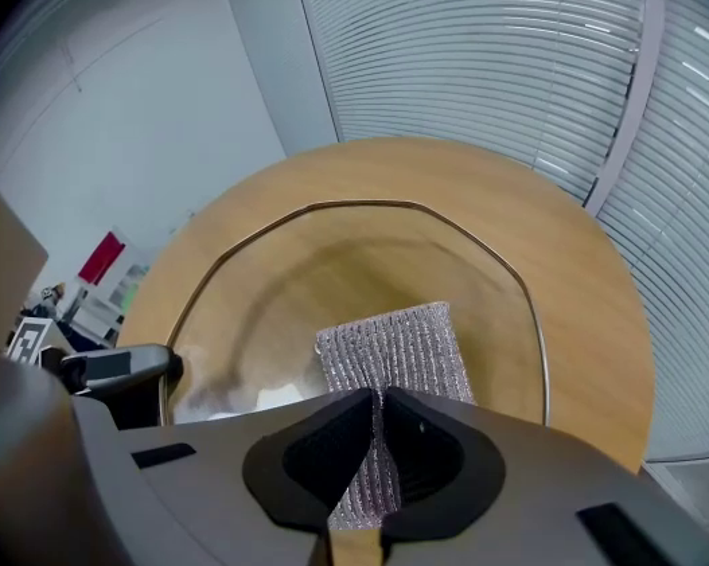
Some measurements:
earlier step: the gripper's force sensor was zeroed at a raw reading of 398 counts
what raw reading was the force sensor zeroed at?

398 counts

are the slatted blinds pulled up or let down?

they're let down over the windows.

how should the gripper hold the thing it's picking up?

pinch it firmly between the fingers

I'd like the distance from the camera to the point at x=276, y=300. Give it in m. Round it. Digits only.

0.24

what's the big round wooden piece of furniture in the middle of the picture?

table

